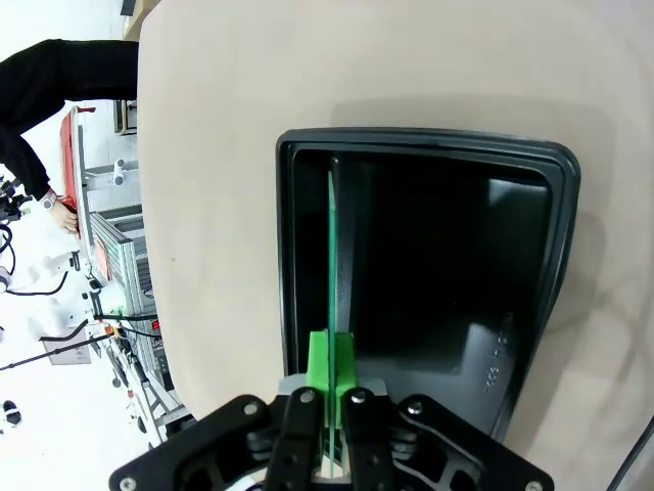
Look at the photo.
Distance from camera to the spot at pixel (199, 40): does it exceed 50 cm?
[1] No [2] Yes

1

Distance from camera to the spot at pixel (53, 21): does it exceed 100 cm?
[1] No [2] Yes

2

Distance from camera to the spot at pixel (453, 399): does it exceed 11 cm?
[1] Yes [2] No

1

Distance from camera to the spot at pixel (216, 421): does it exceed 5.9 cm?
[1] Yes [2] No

1

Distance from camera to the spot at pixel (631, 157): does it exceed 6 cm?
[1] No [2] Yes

2

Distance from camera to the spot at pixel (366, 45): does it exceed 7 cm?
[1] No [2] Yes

2

